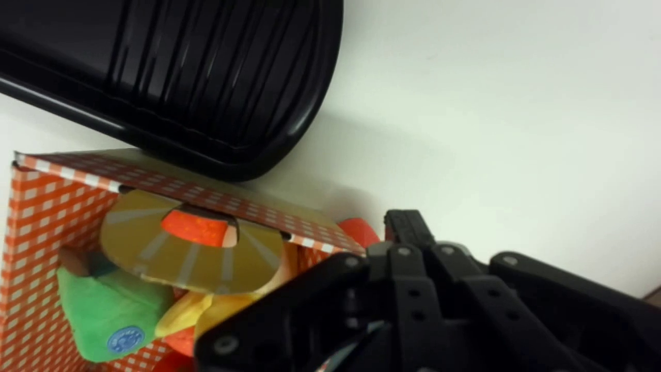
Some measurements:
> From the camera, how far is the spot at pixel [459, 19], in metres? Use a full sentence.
From where the picture was taken, the spot at pixel [459, 19] is about 0.243 m away.
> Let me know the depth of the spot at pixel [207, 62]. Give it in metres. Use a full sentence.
Seen from the camera, the spot at pixel [207, 62] lies at a depth of 0.251 m.
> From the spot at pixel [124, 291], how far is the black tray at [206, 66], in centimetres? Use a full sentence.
The distance of the spot at pixel [124, 291] from the black tray at [206, 66] is about 14.9 cm.
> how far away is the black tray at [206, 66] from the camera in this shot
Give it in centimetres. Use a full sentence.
The estimated depth of the black tray at [206, 66] from the camera is 25.2 cm.
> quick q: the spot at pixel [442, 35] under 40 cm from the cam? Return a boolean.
True
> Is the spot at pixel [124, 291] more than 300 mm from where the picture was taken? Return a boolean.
False
